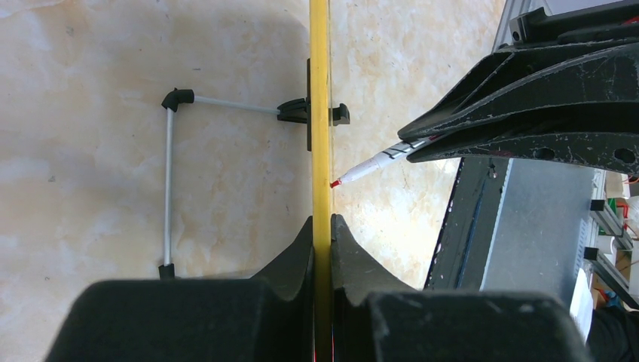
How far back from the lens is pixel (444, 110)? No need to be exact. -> 207 millimeters
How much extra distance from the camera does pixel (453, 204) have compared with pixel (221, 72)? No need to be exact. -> 189 millimeters
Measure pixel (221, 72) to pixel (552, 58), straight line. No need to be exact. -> 237 millimeters
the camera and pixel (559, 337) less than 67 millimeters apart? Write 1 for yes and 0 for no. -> 1
